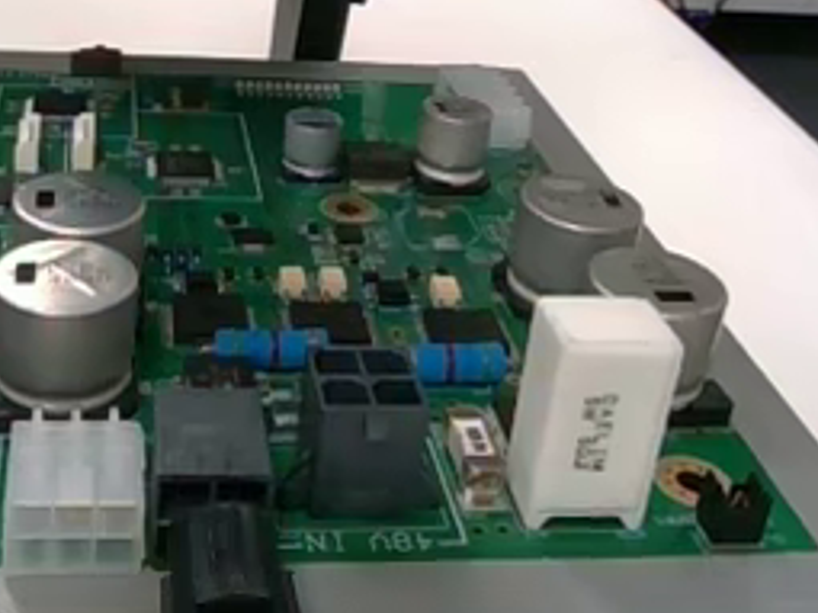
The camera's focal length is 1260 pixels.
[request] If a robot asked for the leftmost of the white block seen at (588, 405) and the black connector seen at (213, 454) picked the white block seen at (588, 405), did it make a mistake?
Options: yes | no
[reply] yes
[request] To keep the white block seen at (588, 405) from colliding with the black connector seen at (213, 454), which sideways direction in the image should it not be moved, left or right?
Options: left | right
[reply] left
